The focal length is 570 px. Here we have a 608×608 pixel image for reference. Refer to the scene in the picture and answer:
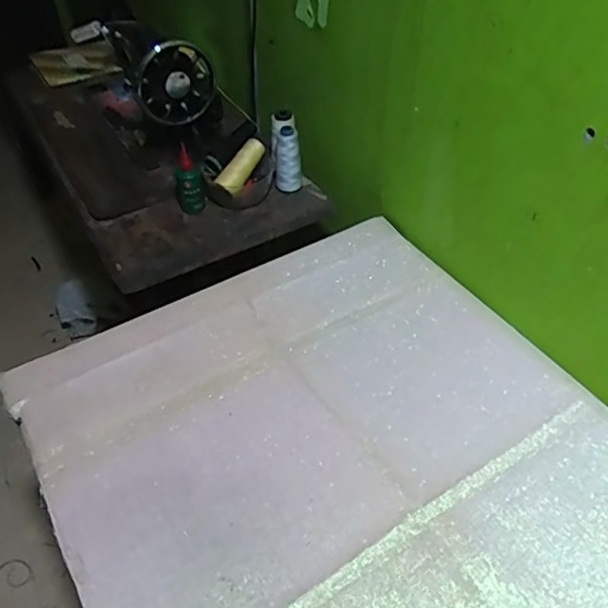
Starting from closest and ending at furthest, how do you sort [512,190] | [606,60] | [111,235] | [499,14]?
[606,60]
[499,14]
[512,190]
[111,235]

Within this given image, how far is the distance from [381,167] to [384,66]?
0.165 meters

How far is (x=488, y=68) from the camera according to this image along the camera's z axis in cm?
64.4

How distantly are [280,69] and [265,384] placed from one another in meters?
0.662

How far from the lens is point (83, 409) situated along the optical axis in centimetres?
69.9

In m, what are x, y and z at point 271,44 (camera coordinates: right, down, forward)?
(-0.062, -0.497, 1.081)

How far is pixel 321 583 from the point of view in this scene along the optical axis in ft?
1.806

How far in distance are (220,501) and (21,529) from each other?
1.021 metres

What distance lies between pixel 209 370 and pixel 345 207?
0.431m

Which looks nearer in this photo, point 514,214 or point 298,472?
point 298,472

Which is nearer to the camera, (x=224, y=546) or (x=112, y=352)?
(x=224, y=546)

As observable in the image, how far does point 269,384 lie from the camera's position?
723 mm

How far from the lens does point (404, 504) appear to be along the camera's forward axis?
24.00 inches

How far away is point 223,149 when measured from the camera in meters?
1.026

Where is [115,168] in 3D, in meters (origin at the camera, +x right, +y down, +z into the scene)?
(-0.389, -0.279, 1.164)

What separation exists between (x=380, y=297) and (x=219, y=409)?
0.286 m

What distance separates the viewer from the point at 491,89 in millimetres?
654

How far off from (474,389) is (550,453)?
113 millimetres

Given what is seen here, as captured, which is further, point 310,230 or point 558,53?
point 310,230

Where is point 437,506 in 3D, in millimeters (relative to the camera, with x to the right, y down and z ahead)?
(142, 216, 605)

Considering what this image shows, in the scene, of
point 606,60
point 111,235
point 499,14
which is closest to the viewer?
point 606,60

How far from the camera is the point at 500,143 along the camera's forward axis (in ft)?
2.238

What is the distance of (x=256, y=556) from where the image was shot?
569 millimetres
